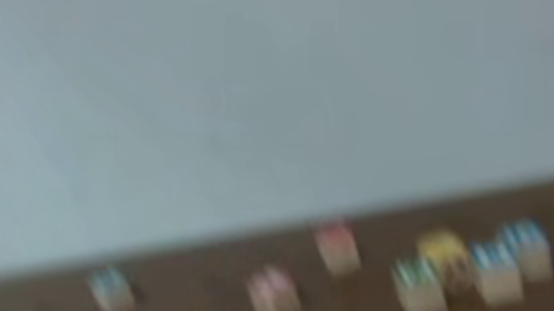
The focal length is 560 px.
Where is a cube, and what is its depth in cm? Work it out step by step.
Position in the image: (494, 258)
Opposite edges: (493, 242), (502, 303)
Apparent span = √((502 - 493)² + (303 - 242)²) = 62 px
True span ≈ 4.9 cm
Depth = focal length × true span / apparent span = 560 × 4.9 / 62 = 44.3 cm
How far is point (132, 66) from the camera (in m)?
0.611
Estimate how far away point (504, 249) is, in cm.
44.2
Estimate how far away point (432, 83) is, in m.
0.581
